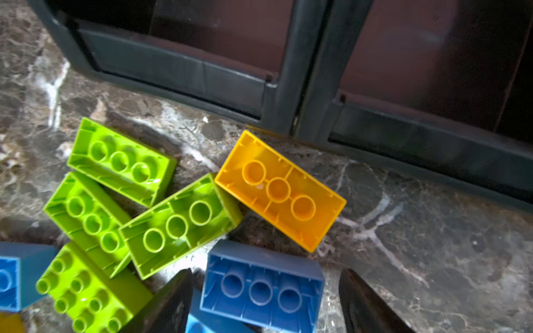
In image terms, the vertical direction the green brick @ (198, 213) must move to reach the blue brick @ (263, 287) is down.
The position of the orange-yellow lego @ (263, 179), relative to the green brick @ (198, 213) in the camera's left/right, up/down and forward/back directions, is 0.037 meters right, 0.018 meters up and 0.005 meters back.
